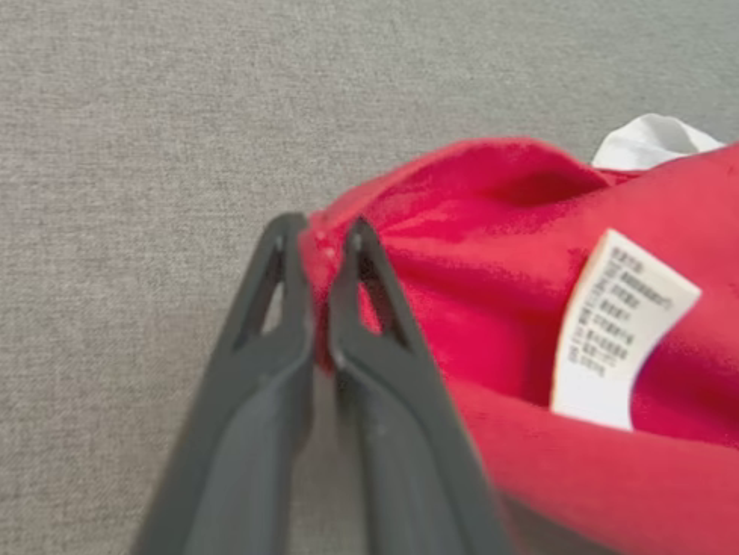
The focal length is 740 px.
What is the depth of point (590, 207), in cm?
15.3
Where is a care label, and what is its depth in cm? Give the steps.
Location: (635, 295)
Edges: (571, 417), (654, 257)
Apparent size = √((654 − 571)² + (417 − 257)²) = 180 px
True size ≈ 3.2 cm
Distance from the camera = focal length × true size ÷ apparent size = 740 × 3.2 ÷ 180 = 13.2 cm
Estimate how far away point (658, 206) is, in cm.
16.5
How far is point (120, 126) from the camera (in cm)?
22.4
